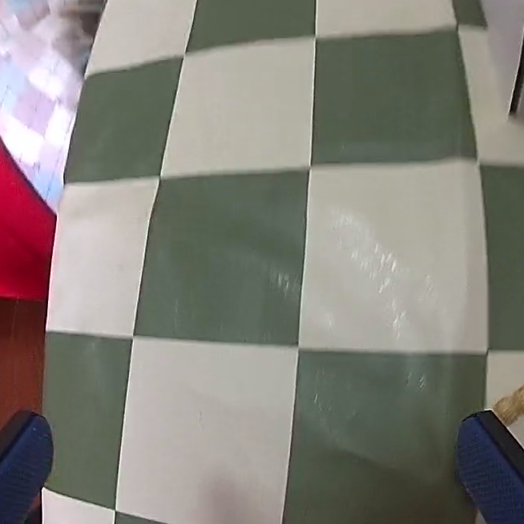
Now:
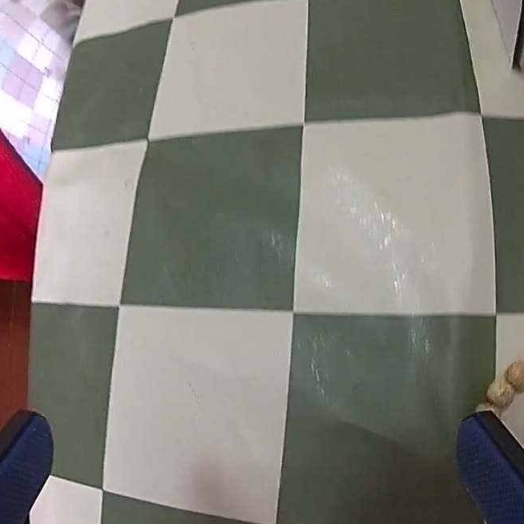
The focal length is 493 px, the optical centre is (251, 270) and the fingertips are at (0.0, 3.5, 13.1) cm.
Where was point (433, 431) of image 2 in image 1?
[427, 458]
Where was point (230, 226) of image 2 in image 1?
[238, 264]
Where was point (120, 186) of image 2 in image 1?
[133, 222]
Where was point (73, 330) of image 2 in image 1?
[87, 359]
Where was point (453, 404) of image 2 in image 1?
[446, 434]
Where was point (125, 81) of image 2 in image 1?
[137, 117]
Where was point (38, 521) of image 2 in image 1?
out of view
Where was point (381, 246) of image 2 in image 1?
[382, 287]
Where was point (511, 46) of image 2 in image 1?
[509, 94]
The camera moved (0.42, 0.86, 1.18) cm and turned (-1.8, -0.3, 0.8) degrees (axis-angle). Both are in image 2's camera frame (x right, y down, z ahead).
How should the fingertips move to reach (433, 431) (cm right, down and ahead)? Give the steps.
Same point in image 1: (427, 458)
Lens distortion: too large to triangulate
Estimated depth: about 14.8 cm
Right of the camera: about 6.0 cm
Down from the camera: about 5.3 cm
Offset = (right, down, depth) - fingertips = (6.0, 5.3, 14.8) - (0.0, 3.5, 13.1) = (6.0, 1.8, 1.7) cm
Would the fingertips close on that exact spot? no
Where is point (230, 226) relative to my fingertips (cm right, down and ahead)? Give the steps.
Same point in image 1: (238, 264)
Lens distortion: small
Without the rotation = (238, 264) rotated by (1.8, 0.3, -0.8) degrees = (240, 249)
Shift in y = 249 - 226 = 23 px
Pixels from centre = 249 - 270 = -21 px
Depth = (focal length * move down - pixels from centre * move ahead) / shift = (493 * 0.86 - (-21) * 1.18) / 23 = (423.98 - (-24.78)) / 23 = 448.76 / 23 = 19.5 cm
Right of the camera = (x - centre x) * depth / focal length = (230 - 251) * 19.5 / 493 = -0.8 cm
Down from the camera = (y - centre y) * depth / focal length = (226 - 270) * 19.5 / 493 = -1.7 cm
Offset = (right, down, depth) - fingertips = (-0.8, -1.7, 19.5) - (0.0, 3.5, 13.1) = (-0.8, -5.2, 6.4) cm
Would the fingertips close on that exact spot? no
